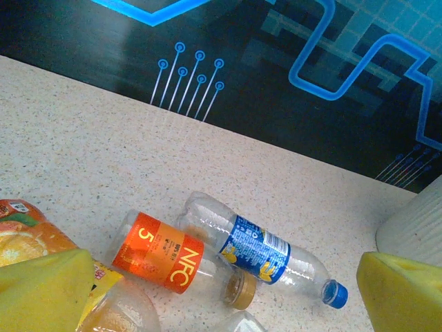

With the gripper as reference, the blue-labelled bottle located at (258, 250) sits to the right.
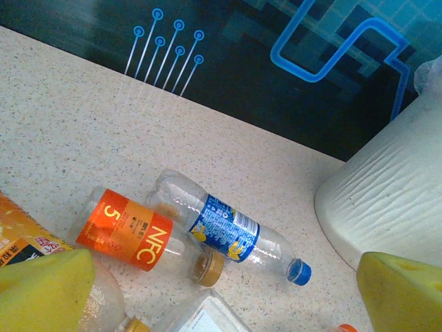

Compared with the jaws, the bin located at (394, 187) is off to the right.
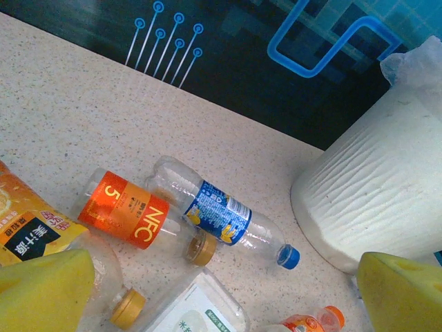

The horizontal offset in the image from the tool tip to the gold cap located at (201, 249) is 3 cm left.
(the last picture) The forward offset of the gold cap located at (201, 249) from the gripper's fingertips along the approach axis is 16 cm.
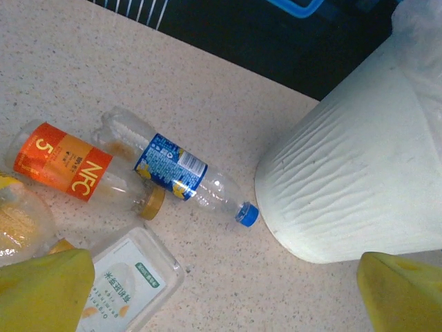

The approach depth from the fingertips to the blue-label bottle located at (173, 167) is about 22 cm.
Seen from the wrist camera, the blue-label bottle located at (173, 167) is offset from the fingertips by 6 cm left.
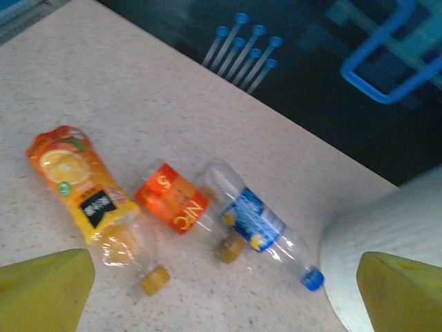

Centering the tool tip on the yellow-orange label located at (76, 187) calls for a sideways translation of 15 cm left.
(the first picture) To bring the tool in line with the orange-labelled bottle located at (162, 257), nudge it left.
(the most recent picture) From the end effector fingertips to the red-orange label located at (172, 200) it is 23 cm.
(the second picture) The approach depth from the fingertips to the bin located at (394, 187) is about 25 cm.
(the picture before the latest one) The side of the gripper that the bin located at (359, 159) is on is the right.
